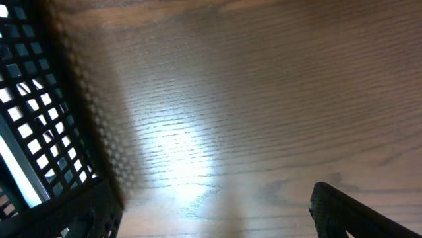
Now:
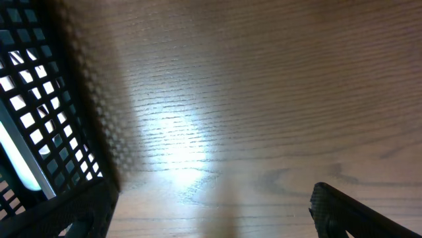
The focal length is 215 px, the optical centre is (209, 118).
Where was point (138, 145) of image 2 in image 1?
[140, 162]
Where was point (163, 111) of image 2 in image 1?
[163, 129]
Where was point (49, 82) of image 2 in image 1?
[53, 108]
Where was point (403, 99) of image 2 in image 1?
[395, 107]
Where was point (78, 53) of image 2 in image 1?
[81, 79]
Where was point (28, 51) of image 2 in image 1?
[34, 81]
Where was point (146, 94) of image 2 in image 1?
[146, 113]
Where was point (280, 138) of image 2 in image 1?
[278, 150]
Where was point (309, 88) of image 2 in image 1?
[303, 101]
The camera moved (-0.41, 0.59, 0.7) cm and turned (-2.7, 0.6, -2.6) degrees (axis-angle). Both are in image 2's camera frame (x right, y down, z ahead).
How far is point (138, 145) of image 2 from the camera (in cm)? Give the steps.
In image 1: (140, 162)
Lens distortion: small
Without the rotation = (140, 162) rotated by (2.7, -0.6, 2.6) degrees = (136, 148)
Parallax in y = 148 − 145 = 3 px, too small to triangulate
Depth by eye ≈ 22.5 cm
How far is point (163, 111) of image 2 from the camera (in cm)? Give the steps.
In image 1: (163, 129)
Lens distortion: small
Without the rotation = (163, 129) rotated by (2.7, -0.6, 2.6) degrees = (160, 117)
Parallax in y = 117 − 111 = 6 px, too small to triangulate
Depth by eye ≈ 20.8 cm
